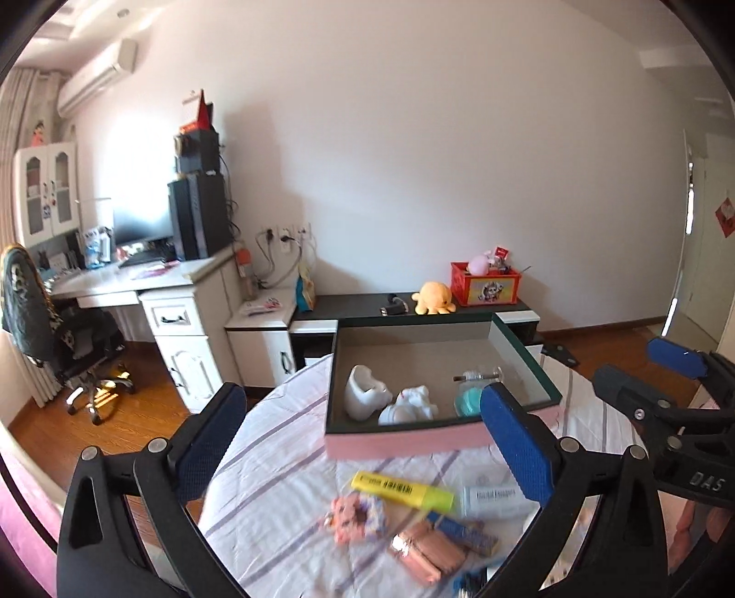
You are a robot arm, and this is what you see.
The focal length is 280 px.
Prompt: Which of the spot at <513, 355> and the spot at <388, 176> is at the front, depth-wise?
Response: spot at <513, 355>

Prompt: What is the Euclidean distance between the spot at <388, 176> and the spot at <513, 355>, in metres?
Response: 1.15

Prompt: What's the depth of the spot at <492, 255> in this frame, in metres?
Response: 1.37

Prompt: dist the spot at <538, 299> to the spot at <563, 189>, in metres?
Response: 0.73

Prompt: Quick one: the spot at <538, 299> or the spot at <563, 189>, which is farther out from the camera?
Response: spot at <538, 299>

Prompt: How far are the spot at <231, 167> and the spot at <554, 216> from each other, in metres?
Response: 1.86

